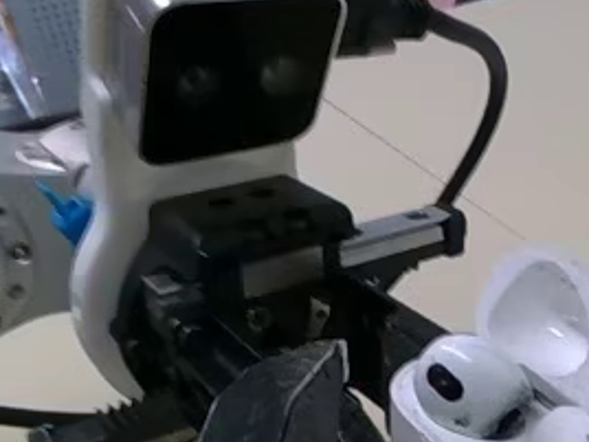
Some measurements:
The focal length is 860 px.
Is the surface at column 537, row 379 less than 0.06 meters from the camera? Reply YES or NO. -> NO.
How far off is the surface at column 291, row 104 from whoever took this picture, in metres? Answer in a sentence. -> The camera is 0.195 meters from the surface at column 291, row 104.
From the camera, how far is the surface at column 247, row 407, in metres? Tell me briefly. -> About 0.080 meters from the camera.
